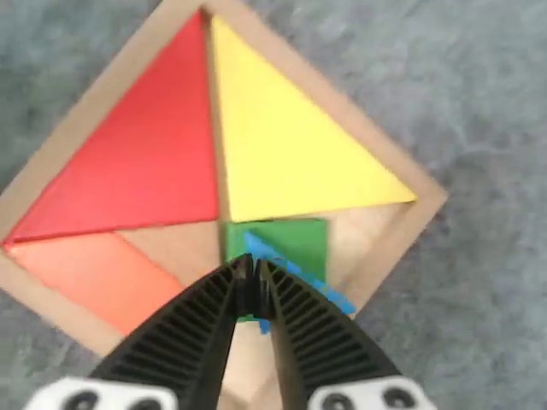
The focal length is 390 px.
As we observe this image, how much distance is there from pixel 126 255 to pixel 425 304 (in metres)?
0.12

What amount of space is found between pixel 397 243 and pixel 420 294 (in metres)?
0.03

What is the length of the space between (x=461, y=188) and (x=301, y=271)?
74 mm

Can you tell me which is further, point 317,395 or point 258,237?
point 258,237

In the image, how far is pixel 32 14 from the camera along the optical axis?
0.13m

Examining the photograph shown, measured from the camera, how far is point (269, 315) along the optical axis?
0.366ft

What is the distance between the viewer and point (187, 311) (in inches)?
3.83

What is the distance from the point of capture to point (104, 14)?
134 millimetres

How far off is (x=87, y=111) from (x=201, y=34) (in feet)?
0.15

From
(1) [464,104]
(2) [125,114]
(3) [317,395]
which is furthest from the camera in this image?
(1) [464,104]

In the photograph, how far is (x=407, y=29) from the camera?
0.15 metres

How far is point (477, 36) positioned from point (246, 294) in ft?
0.43

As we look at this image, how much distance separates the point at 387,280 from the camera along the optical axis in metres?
0.15

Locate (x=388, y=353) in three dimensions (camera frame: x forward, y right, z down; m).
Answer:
(0.154, 0.047, 0.061)

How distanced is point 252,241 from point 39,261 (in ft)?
0.23

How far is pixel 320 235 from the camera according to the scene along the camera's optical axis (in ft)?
0.45

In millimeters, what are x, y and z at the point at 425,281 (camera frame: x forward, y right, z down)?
(154, 61, 32)

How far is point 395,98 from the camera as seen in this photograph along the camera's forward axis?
0.488ft

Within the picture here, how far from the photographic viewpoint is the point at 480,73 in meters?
0.15

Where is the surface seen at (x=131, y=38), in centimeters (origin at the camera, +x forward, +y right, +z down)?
(13.2, -4.7, -5.4)

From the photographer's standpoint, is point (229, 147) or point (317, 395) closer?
point (317, 395)

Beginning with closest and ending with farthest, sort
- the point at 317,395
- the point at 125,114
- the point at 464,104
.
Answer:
the point at 317,395 < the point at 125,114 < the point at 464,104
